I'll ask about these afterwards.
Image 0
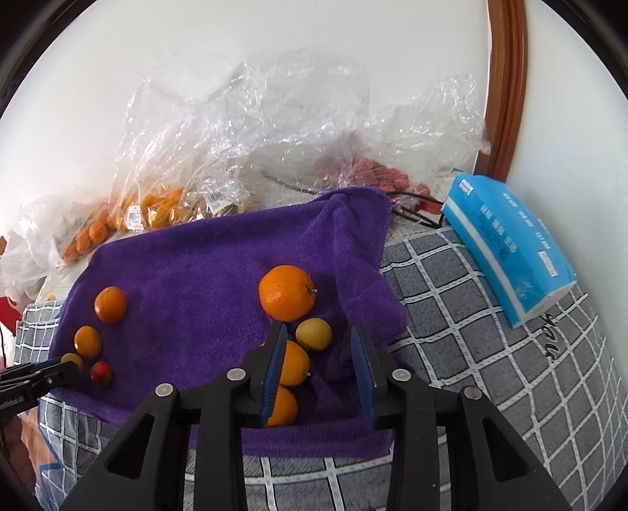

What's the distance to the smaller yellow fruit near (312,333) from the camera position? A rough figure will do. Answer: approx. 6 inches
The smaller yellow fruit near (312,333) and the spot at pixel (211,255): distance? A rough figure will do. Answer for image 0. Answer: approx. 6 inches
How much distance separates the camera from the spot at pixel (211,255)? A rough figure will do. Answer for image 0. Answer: approx. 10 inches
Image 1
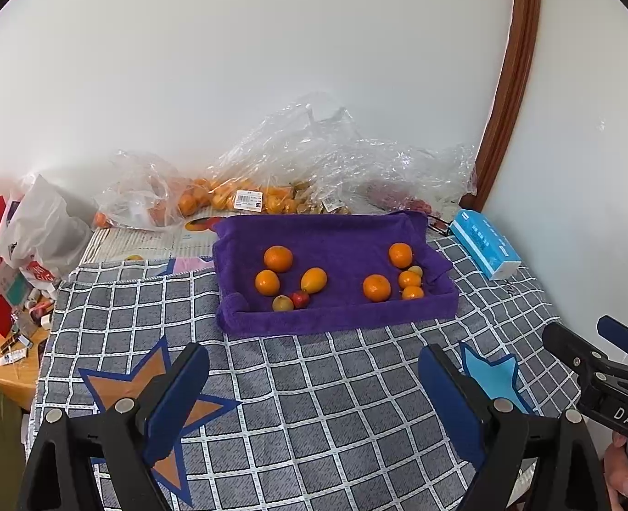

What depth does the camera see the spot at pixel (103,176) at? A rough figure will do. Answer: approx. 19 inches
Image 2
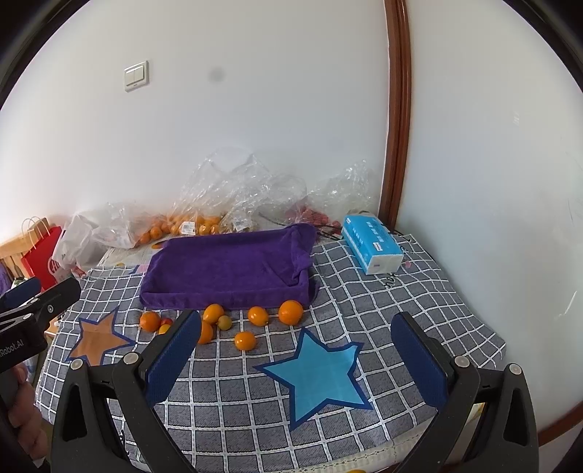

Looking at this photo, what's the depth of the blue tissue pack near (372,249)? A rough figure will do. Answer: approx. 17 inches
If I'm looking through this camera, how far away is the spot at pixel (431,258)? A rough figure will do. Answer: approx. 21 inches
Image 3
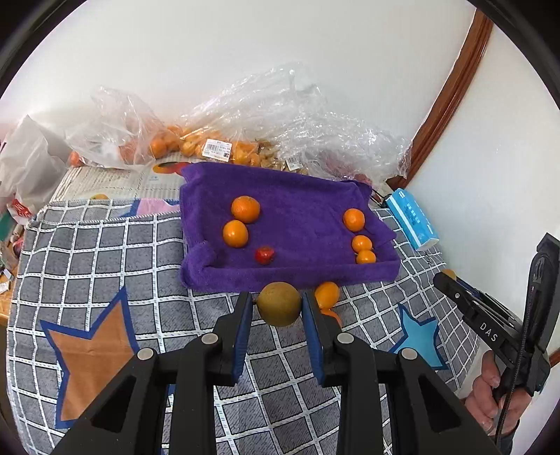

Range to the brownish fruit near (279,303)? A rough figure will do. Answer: approx. 4 inches
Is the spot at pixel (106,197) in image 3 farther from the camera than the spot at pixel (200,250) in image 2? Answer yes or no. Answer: no
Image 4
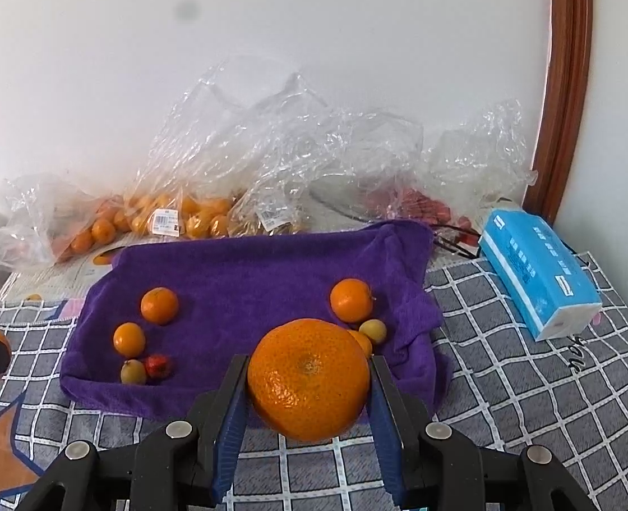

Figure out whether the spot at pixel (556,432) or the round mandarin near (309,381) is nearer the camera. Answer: the round mandarin near (309,381)
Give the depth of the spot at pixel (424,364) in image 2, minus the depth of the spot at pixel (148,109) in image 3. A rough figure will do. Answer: -7 inches
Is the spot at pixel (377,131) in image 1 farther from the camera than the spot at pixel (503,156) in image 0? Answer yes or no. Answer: yes
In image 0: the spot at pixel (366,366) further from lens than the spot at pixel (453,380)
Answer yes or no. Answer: no
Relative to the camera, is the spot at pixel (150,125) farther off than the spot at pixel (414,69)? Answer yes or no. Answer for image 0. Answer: no
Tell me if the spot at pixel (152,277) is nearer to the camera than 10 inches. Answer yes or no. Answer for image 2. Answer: no
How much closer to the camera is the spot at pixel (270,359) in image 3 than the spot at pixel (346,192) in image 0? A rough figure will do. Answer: 2 inches
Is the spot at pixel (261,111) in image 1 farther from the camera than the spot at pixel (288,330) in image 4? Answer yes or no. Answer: yes
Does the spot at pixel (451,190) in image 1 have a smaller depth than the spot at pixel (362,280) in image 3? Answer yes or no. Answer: no
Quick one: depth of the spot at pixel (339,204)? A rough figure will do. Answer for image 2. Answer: approx. 25 inches
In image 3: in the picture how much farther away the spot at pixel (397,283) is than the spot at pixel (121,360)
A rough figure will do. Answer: approx. 8 inches
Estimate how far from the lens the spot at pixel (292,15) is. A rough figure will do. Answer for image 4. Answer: approx. 15 inches
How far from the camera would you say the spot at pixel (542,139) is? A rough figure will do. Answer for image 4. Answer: approx. 20 inches
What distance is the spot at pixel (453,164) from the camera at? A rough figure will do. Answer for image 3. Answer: approx. 19 inches
